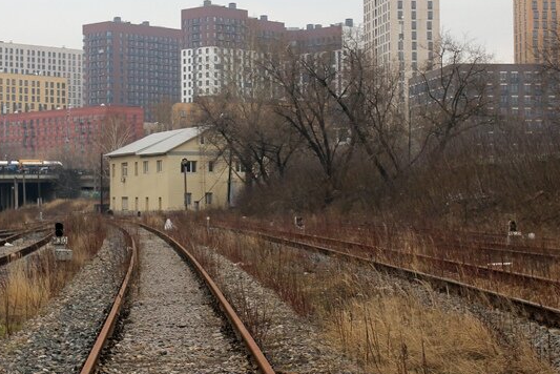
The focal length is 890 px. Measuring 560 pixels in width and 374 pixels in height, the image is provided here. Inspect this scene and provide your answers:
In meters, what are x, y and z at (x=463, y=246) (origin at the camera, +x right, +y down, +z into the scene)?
(4.00, 1.29, 19.48)

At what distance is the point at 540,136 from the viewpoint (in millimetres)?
32086

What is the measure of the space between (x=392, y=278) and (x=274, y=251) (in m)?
9.54

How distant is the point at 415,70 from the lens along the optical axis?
2155 inches

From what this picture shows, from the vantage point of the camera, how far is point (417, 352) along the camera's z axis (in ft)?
30.3

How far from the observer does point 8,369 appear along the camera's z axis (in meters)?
8.91

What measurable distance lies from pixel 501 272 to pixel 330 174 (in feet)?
120

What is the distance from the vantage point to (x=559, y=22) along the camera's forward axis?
5451 centimetres

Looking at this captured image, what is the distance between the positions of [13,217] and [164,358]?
52.7m

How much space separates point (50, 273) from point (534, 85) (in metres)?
49.0

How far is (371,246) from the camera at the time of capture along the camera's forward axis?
2356cm

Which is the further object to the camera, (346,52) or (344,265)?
(346,52)

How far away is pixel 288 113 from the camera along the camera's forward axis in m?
52.3

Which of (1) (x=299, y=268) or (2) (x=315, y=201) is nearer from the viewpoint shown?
(1) (x=299, y=268)

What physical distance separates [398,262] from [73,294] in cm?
665

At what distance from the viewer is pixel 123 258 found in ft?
79.9

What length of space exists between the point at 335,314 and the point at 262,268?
781 cm

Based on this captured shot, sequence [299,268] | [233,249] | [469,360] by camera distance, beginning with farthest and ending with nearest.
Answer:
1. [233,249]
2. [299,268]
3. [469,360]

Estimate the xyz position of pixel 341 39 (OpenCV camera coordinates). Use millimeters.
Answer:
(3600, -8581, 51598)

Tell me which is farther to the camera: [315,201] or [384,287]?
[315,201]

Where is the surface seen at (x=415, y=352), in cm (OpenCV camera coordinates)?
(139, 170, 921)

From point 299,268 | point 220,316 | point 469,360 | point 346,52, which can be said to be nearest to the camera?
point 469,360

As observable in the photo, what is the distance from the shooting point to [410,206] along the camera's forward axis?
38.8 metres
